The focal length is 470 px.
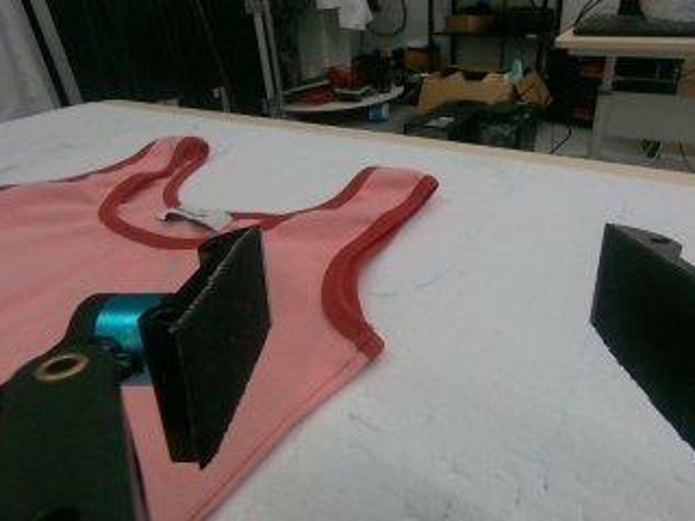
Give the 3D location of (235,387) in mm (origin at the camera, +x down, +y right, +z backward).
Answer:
(24, -21, -90)

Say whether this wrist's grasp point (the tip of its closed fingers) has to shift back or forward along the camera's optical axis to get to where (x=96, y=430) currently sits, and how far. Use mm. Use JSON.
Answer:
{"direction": "back", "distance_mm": 58}

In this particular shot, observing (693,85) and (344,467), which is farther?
(693,85)

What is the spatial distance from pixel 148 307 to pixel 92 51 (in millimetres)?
1864

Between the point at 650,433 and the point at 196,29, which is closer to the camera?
the point at 650,433

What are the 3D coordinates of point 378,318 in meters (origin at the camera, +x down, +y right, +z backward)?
(0.026, 0.014, -0.209)

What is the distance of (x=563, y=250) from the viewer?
243mm

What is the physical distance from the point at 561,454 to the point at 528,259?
118mm

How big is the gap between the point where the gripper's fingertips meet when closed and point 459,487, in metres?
0.069

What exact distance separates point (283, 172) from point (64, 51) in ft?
5.213

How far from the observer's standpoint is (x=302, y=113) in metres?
2.502

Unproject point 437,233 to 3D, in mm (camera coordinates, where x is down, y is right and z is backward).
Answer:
(-16, 52, -270)

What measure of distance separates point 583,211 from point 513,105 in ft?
5.159

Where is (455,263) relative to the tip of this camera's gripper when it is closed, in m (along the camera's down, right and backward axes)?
(-0.005, 0.038, -0.130)

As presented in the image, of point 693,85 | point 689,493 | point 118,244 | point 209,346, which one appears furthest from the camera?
point 693,85

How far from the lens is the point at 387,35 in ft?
9.258

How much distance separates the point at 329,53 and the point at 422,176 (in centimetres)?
260.7

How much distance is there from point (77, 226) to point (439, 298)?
0.244m

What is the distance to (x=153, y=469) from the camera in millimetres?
154

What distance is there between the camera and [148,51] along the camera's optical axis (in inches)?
67.64

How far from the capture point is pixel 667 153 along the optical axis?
187.9 cm

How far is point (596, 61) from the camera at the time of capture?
2159mm

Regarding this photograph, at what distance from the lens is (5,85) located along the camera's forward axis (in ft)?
5.354

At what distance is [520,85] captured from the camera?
7.296ft

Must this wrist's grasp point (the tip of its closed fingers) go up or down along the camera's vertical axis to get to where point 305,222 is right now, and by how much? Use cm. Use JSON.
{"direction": "up", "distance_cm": 2.7}

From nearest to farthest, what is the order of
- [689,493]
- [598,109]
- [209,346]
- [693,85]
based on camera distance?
[209,346]
[689,493]
[598,109]
[693,85]
